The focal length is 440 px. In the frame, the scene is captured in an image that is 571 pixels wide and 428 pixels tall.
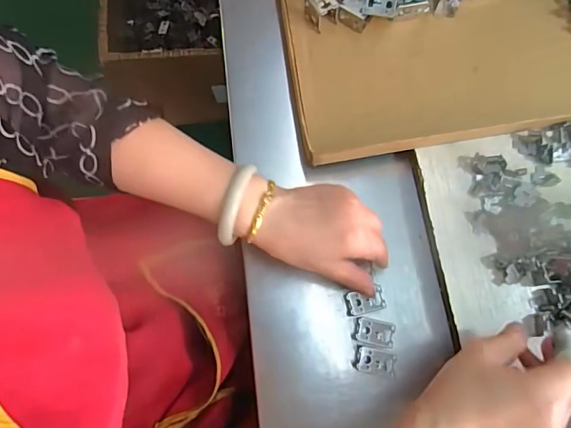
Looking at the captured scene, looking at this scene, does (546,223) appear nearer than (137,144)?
No

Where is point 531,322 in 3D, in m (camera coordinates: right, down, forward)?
(0.219, 0.097, 0.392)

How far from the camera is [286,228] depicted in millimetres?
351

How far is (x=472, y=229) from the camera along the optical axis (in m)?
0.425

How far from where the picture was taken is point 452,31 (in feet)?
1.531

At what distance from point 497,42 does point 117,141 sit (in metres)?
0.400

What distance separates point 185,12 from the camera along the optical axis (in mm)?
1088

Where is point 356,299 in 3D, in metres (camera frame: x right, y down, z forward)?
(0.066, 0.079, 0.406)

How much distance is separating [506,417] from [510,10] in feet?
1.330

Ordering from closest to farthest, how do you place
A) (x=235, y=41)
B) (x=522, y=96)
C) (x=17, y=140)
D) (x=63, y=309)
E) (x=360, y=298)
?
1. (x=63, y=309)
2. (x=17, y=140)
3. (x=360, y=298)
4. (x=522, y=96)
5. (x=235, y=41)

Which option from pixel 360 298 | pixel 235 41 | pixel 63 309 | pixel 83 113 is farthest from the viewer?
pixel 235 41

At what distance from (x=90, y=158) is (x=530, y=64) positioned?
1.468ft

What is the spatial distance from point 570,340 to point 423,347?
4.84 inches

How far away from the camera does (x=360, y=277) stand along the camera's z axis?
0.380m

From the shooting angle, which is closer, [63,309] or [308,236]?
[63,309]

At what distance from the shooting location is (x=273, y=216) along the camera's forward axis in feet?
1.160

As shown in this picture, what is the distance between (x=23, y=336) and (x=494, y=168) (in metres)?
0.412

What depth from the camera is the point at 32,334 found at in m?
0.208

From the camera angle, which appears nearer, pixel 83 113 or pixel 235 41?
pixel 83 113

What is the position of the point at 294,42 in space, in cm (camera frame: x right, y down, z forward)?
(1.0, -18.0, 46.2)

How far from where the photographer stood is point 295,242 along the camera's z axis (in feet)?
1.168

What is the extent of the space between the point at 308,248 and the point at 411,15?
11.28 inches

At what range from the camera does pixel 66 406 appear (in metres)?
0.212
